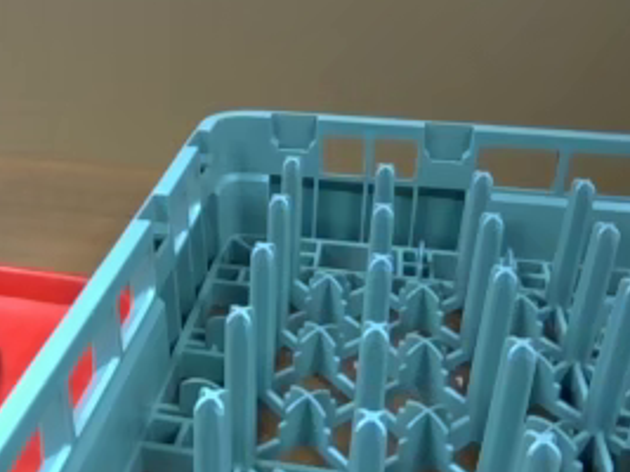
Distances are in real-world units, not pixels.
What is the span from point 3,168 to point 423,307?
0.398 m

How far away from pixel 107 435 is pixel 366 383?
0.119 meters

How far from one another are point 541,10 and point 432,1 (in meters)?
0.077

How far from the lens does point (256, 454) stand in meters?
0.343

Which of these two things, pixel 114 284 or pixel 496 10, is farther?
pixel 496 10

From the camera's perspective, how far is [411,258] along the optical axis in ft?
1.620

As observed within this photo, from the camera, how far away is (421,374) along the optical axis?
0.386 metres

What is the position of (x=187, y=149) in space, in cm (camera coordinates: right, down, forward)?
(-7.2, -4.8, 42.0)

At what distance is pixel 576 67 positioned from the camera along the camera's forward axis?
0.578m

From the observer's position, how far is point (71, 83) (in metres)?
0.623

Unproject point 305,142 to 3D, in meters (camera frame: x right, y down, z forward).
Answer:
(-0.007, -0.059, 0.482)

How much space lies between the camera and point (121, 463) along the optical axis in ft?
1.030

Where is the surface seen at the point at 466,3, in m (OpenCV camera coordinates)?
(0.108, -0.170, 0.564)

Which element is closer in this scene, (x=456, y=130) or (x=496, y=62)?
(x=456, y=130)

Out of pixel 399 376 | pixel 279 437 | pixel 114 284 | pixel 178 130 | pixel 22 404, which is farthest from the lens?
pixel 178 130

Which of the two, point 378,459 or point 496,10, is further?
point 496,10

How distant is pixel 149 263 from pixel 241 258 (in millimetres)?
140

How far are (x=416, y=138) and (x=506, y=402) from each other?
0.701ft

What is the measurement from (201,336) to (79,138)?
306 millimetres

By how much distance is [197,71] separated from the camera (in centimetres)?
60.8

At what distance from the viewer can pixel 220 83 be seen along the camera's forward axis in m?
0.610

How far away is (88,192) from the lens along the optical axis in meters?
0.599

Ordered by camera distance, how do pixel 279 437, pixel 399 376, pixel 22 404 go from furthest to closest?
pixel 399 376
pixel 279 437
pixel 22 404
